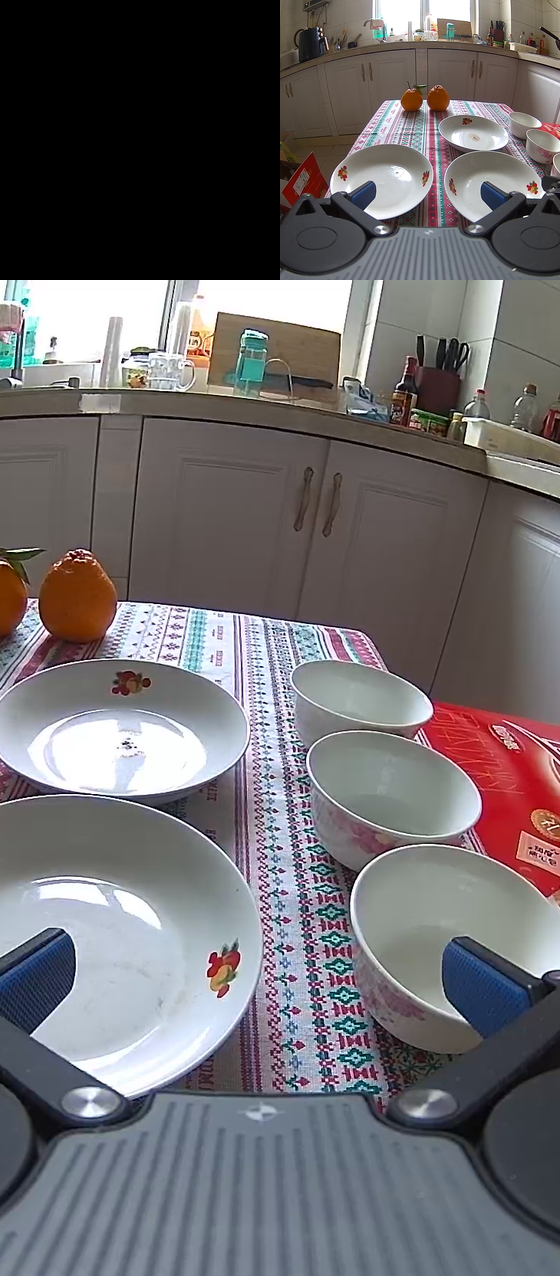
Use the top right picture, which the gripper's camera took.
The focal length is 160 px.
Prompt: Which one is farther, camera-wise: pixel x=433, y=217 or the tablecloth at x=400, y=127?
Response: Farther: the tablecloth at x=400, y=127

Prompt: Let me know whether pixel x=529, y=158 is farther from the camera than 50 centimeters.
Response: No

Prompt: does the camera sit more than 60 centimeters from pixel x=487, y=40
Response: Yes

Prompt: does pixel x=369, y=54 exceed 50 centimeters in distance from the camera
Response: Yes

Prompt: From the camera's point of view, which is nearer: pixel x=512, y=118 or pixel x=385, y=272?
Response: Pixel x=385, y=272 is the nearer one.

